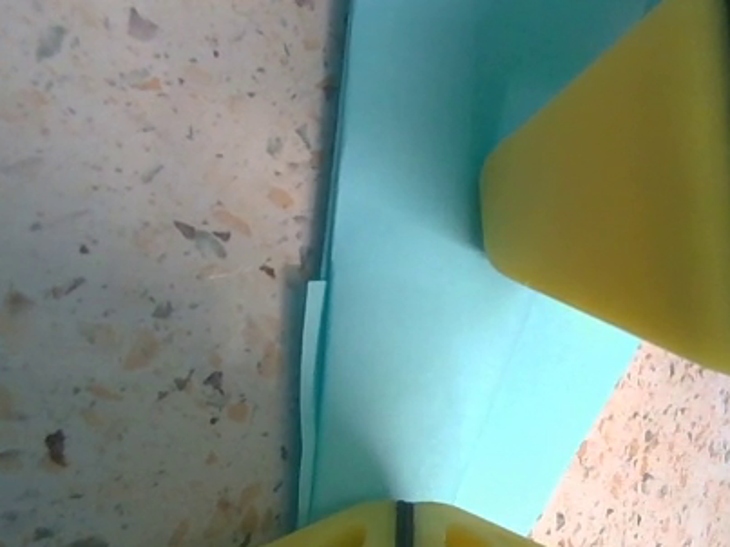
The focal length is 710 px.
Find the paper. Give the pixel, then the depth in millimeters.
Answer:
(433, 212), 97 millimeters

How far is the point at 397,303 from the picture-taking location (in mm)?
95

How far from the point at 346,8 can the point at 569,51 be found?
0.141ft

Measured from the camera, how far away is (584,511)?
13.5 centimetres

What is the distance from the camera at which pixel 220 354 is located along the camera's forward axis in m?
0.082

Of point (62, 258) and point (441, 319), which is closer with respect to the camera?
point (62, 258)

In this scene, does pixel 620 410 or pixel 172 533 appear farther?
pixel 620 410

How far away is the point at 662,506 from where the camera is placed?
0.157m

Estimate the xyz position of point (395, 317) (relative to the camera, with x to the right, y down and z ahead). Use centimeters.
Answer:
(0.4, 0.6, 9.5)

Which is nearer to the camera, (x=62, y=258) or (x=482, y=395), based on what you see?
(x=62, y=258)

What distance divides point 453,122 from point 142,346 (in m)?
0.052

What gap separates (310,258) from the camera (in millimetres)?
88

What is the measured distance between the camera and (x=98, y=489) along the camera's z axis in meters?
0.074

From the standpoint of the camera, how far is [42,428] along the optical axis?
0.070m

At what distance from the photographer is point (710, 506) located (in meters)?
0.175

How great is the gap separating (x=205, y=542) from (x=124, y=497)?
1.2 centimetres

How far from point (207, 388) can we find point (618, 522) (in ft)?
0.338

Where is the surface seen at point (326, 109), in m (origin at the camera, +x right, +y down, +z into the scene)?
(-0.005, -0.020, 0.088)
